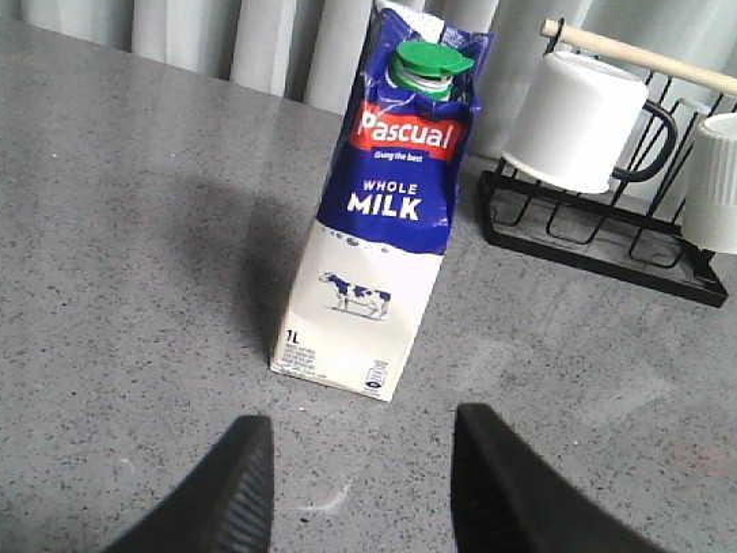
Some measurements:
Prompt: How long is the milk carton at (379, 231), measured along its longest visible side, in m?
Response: It's about 0.201 metres long.

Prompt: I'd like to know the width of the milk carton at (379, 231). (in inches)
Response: 2.5 inches, roughly.

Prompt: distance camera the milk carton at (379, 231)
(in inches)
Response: 12.5 inches or so.

